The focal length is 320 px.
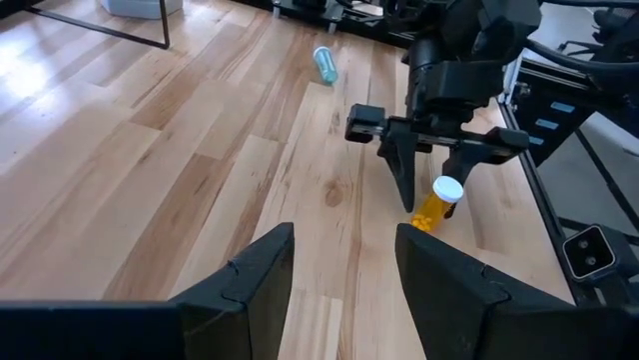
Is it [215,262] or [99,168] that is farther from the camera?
[99,168]

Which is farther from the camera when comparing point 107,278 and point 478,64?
point 478,64

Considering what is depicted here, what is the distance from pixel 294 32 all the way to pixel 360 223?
39.8 centimetres

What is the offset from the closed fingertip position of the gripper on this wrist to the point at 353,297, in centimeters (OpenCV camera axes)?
(1.7, 7.6, 15.8)

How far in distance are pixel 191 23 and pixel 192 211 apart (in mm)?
370

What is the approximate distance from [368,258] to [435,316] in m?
0.219

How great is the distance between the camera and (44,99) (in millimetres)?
341

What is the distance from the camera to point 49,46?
40.2 cm

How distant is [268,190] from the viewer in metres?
0.323

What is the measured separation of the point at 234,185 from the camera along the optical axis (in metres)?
0.318

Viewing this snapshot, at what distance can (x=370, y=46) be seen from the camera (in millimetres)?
588

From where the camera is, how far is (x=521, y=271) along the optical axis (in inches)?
12.60

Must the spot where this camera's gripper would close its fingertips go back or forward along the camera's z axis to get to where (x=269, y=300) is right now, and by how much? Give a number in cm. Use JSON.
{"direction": "back", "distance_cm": 4.0}

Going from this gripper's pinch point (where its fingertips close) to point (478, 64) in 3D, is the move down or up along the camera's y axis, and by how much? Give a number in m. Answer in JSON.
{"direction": "up", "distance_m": 0.122}

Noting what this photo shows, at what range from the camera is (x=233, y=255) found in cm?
27.0

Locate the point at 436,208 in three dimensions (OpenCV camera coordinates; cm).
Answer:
(10.9, 2.4, 30.6)

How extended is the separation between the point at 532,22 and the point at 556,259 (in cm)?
24.0

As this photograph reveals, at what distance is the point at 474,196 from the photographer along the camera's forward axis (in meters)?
0.380

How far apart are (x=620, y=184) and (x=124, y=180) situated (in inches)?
99.65

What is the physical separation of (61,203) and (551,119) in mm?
799

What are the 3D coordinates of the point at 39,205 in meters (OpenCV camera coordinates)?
(-0.232, 0.019, 0.264)

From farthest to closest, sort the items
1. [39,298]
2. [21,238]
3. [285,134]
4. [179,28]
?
[179,28]
[285,134]
[21,238]
[39,298]

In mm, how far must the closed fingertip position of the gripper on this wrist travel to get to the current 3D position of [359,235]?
204

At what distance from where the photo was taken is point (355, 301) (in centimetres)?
26.6

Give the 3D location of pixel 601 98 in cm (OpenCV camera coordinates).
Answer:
(53.9, -16.2, 61.5)

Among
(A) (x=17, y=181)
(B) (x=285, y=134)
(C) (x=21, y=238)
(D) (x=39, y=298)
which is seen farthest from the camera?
(B) (x=285, y=134)

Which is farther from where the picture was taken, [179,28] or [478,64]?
[179,28]
